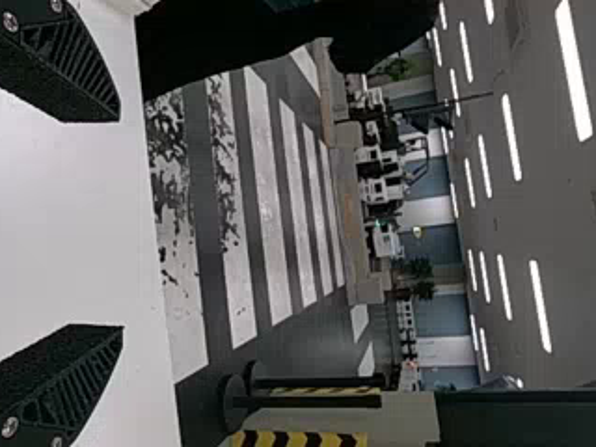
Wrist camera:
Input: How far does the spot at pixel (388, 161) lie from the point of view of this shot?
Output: Along the camera's viewing axis, the spot at pixel (388, 161) is 9.78m out.
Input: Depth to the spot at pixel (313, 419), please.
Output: The camera sees the spot at pixel (313, 419) at a depth of 2.49m.
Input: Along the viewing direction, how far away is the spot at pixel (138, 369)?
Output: The spot at pixel (138, 369) is at a depth of 0.62m.
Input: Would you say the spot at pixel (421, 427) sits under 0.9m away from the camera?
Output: no
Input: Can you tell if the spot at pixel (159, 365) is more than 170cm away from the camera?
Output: no
